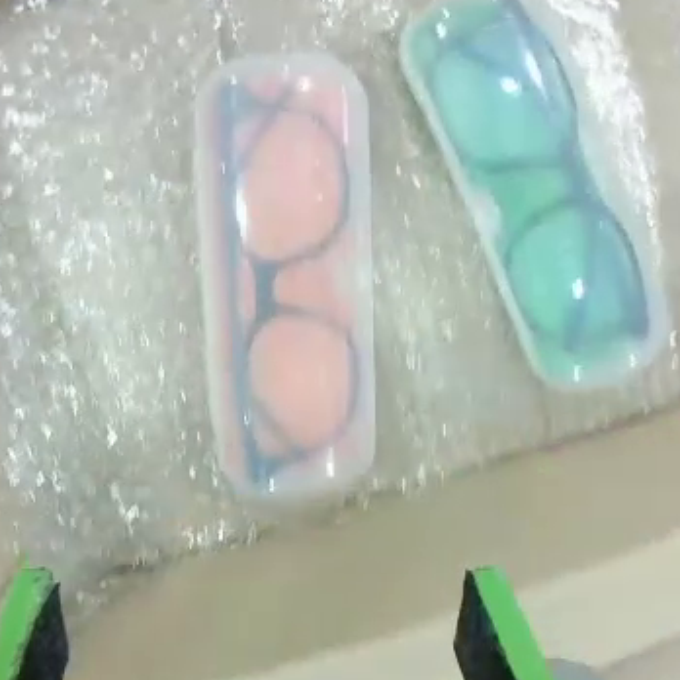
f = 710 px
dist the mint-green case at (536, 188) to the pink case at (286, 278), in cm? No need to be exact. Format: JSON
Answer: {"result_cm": 10}
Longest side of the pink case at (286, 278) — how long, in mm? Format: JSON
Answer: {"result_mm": 179}
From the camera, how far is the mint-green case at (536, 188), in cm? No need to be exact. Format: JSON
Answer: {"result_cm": 24}
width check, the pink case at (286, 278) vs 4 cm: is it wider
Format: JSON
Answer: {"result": true}
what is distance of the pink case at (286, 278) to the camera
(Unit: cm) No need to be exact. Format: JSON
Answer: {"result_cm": 27}
